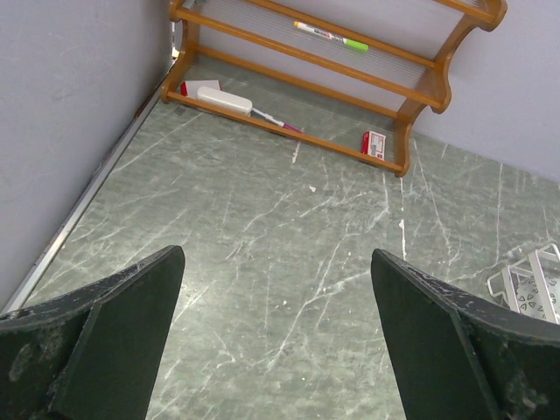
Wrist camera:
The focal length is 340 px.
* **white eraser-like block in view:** Yes
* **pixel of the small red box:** (374,142)
